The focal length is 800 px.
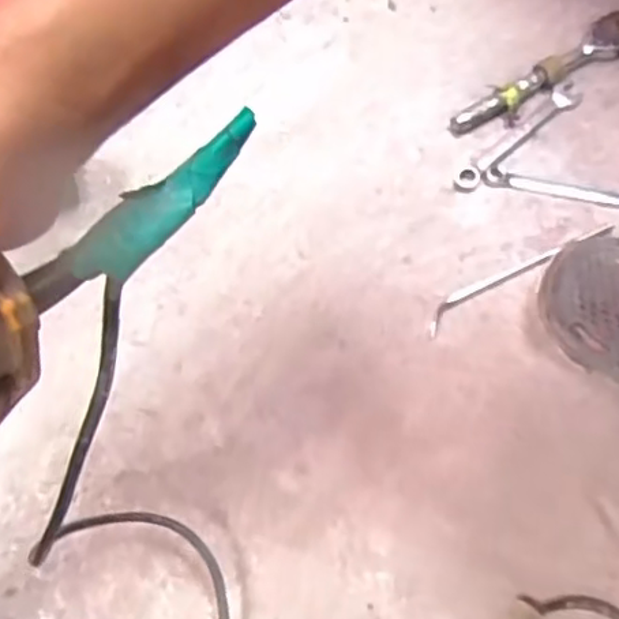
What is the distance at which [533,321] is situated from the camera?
1.932 ft

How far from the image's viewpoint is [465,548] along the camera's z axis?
0.54m

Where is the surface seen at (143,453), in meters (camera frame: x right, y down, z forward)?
(-0.117, 0.101, 0.559)

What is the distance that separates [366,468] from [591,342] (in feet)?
0.58

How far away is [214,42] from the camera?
9.39 inches

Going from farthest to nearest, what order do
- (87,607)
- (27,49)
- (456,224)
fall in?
(456,224)
(87,607)
(27,49)

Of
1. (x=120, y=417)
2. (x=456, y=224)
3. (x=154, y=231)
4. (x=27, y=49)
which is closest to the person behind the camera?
(x=27, y=49)

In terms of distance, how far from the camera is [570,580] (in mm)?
527

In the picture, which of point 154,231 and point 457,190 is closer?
point 154,231

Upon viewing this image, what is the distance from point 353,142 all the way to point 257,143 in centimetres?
8.1

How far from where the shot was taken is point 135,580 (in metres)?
0.52

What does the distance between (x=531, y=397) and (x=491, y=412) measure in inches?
1.22

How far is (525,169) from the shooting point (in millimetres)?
648

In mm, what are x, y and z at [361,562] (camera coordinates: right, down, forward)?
(35, 167, 531)

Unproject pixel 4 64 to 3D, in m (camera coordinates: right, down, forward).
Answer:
(-0.076, -0.061, 0.195)

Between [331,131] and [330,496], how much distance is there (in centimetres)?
30.1

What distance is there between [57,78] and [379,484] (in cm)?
41.1

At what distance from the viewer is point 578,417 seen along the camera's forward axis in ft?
1.85

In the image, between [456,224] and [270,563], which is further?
[456,224]

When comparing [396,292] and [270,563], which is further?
[396,292]

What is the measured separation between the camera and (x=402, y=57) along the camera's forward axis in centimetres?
69.1

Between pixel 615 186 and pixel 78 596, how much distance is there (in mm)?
506

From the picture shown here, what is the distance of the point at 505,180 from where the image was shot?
642mm
